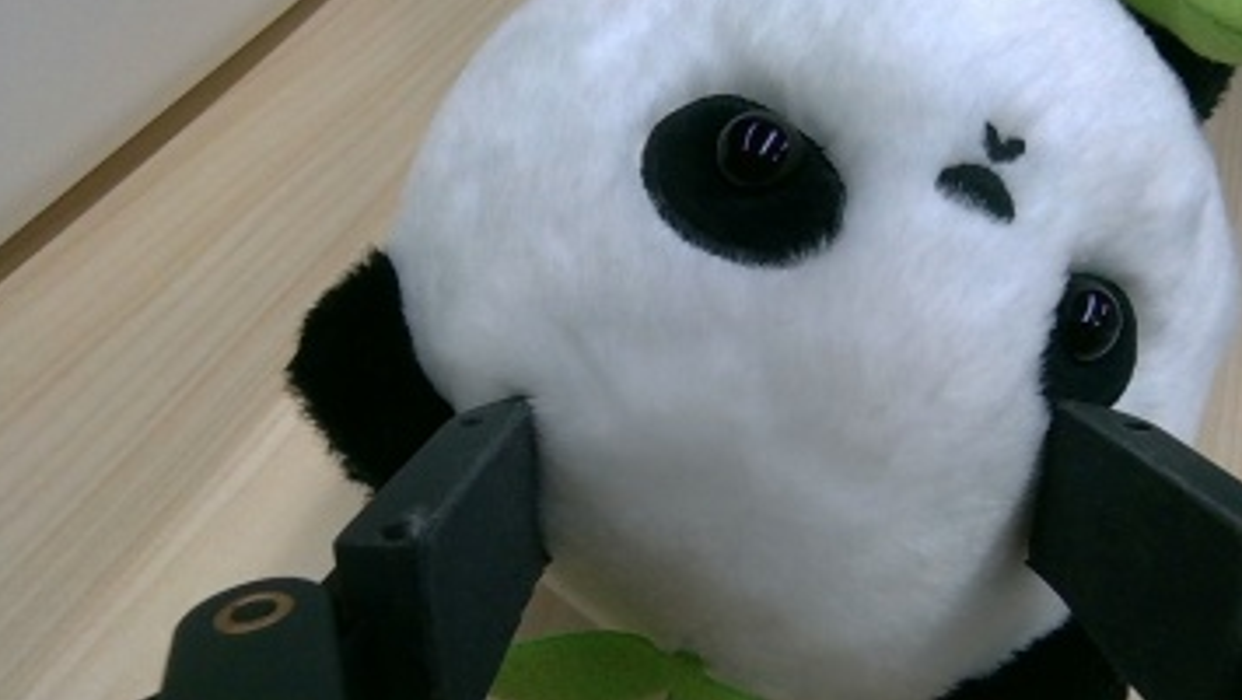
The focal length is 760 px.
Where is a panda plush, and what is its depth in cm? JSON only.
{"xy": [809, 222], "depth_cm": 8.9}
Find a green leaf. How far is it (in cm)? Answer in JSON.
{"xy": [586, 670], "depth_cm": 10.1}
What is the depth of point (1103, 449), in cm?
7.7
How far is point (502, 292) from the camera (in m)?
0.095
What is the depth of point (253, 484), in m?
0.166
